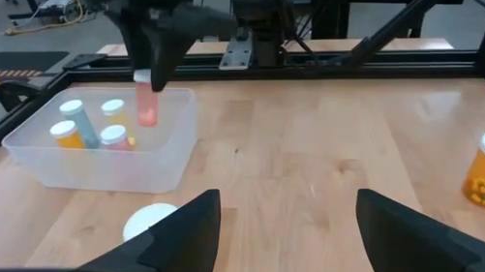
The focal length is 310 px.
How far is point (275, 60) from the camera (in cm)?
53.7
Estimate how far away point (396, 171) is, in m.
0.352
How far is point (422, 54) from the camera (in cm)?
54.0
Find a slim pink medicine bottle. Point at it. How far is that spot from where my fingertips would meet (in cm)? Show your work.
Where the fingertips would meet: at (291, 205), depth ~ 11.0 cm
Slim pink medicine bottle: at (148, 104), depth ~ 34.4 cm
Forward = object depth - fingertip depth = 34.4 - 11.0 = 23.4 cm
Right of the fingertips ~ -13.5 cm
Down from the fingertips ~ -7.0 cm
Straight-line distance = sqrt(forward**2 + right**2 + down**2) = sqrt(23.4**2 + (-13.5)**2 + (-7.0)**2) = 27.9 cm
